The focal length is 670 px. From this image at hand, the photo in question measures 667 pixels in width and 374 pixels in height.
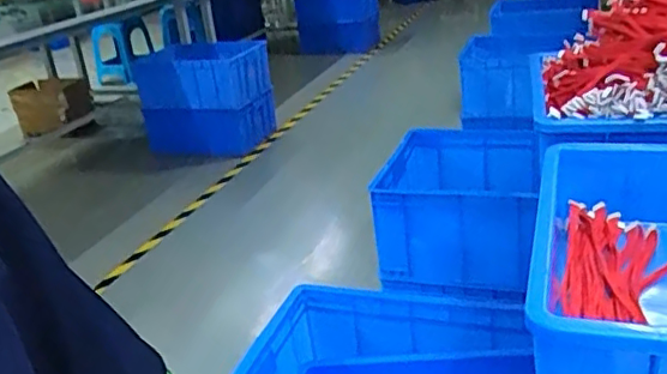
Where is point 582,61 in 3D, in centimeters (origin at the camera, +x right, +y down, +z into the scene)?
(30.5, -15.4, 82.7)

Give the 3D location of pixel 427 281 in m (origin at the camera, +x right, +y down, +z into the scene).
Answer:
(0.212, 0.212, 1.522)

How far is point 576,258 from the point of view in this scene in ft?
1.883

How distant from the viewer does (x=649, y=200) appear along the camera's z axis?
26.28 inches

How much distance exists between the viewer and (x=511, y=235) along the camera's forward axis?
1.398m

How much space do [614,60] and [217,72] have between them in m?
2.179

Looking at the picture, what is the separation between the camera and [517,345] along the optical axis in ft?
3.208

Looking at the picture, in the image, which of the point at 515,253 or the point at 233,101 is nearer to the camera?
the point at 515,253

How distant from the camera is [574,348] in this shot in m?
0.392

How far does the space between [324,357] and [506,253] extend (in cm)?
52.6

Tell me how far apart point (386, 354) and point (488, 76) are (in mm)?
1550

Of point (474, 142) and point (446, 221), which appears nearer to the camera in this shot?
point (446, 221)

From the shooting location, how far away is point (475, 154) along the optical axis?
173.0cm

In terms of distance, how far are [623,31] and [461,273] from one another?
78.4cm

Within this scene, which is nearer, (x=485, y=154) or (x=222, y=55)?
(x=485, y=154)

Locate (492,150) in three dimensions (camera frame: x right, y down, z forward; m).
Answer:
(0.405, -0.093, 1.718)

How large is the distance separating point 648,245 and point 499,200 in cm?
80.4

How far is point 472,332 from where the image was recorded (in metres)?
1.017

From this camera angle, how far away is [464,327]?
3.363 ft

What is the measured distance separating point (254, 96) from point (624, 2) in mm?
2136

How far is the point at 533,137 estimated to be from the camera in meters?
1.599

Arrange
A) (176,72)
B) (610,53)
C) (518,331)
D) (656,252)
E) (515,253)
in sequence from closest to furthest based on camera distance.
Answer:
(656,252) < (610,53) < (518,331) < (515,253) < (176,72)

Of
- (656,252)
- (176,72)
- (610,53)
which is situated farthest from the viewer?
(176,72)
